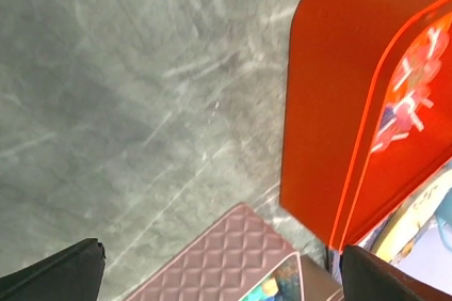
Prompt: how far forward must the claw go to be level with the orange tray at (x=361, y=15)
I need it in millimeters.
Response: 100 millimeters

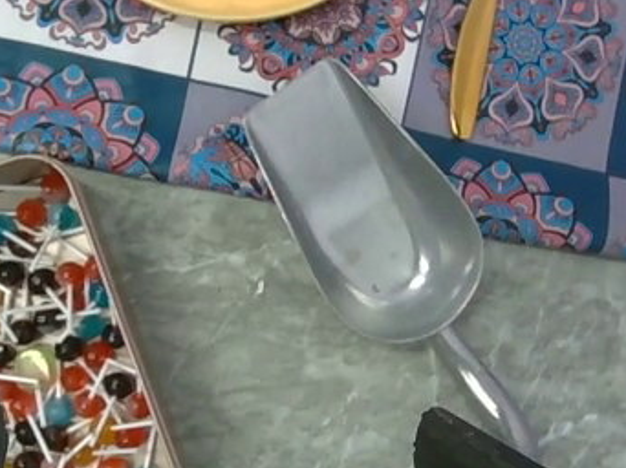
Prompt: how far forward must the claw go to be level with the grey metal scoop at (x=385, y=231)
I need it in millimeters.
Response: 206 millimeters

